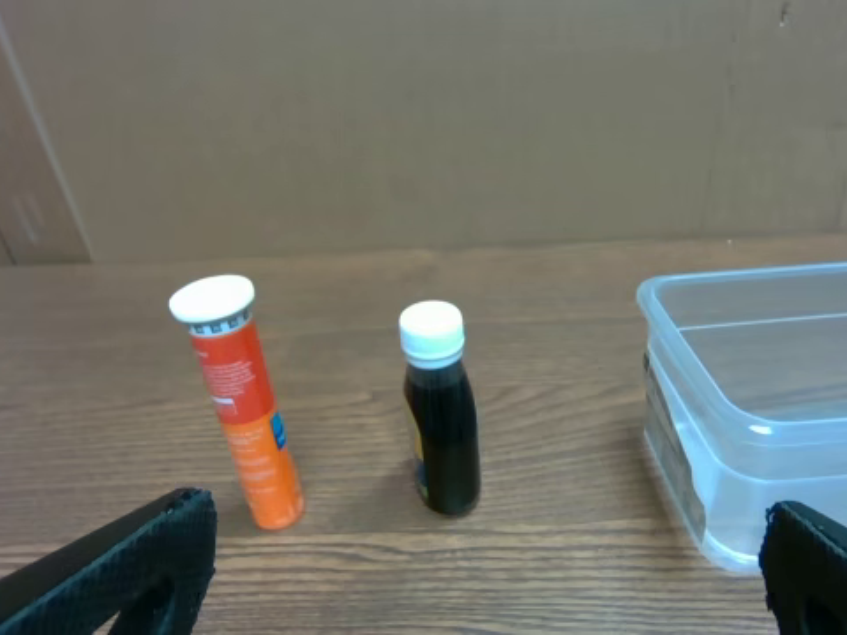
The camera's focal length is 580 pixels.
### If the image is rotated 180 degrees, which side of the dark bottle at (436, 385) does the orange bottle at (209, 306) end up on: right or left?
right

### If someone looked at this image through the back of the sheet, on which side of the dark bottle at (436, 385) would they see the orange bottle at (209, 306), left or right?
right

